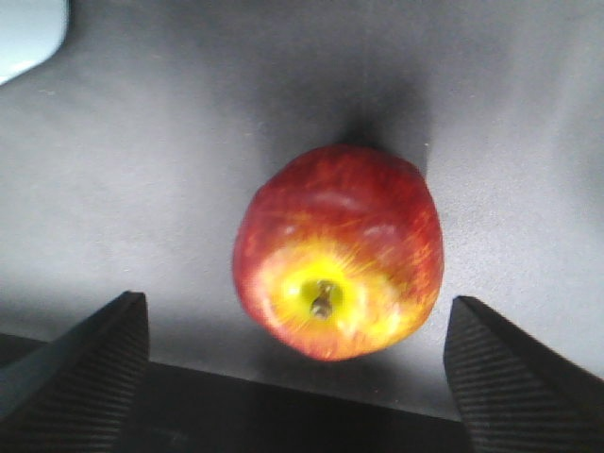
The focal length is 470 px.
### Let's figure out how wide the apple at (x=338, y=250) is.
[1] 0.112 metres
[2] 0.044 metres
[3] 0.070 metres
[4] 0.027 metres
3

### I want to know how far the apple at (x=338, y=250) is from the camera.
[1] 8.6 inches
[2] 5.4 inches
2

